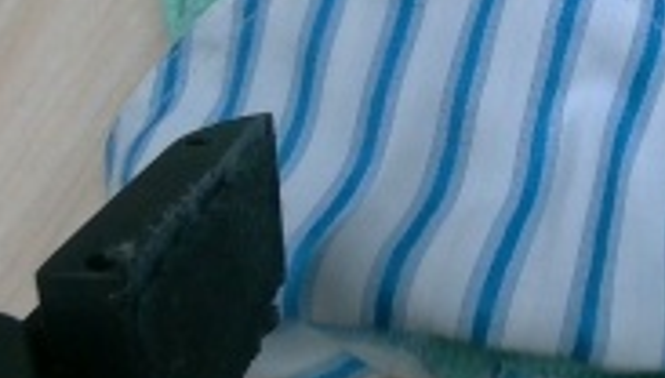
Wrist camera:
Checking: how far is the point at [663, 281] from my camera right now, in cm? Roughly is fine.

11 cm

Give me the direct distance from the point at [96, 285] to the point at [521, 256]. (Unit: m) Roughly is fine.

0.06 m

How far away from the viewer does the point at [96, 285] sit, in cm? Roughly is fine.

7 cm

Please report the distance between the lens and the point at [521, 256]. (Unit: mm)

113 mm

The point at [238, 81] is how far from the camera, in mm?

126 mm

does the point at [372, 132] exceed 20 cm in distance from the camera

no

